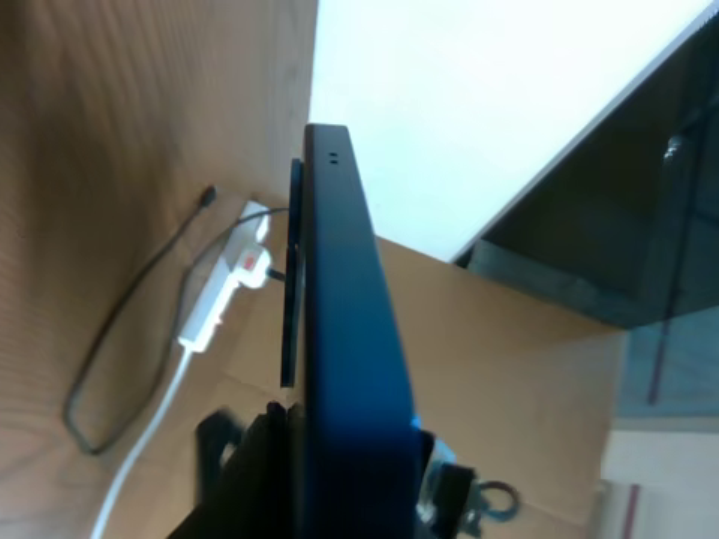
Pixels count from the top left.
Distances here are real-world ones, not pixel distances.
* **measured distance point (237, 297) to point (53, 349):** 54.8 cm
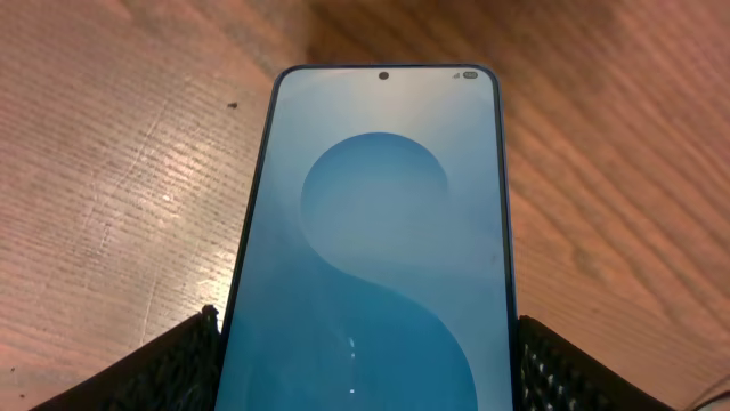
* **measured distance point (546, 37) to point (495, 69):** 2.6 cm
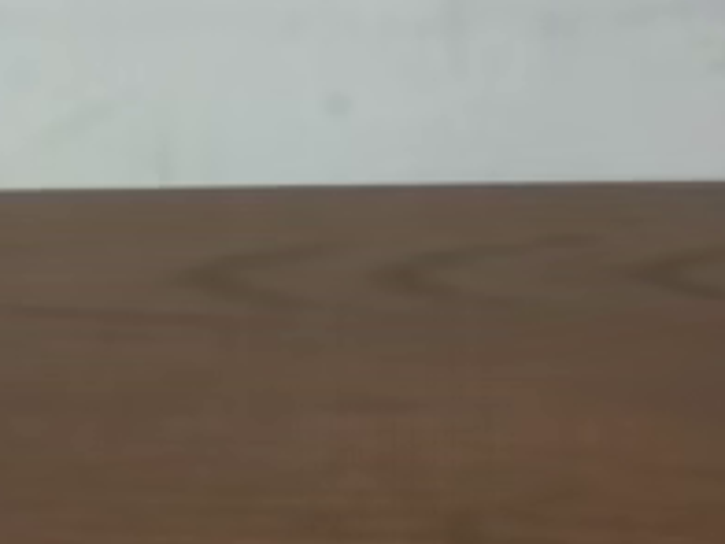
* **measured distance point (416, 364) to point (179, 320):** 10.1 cm
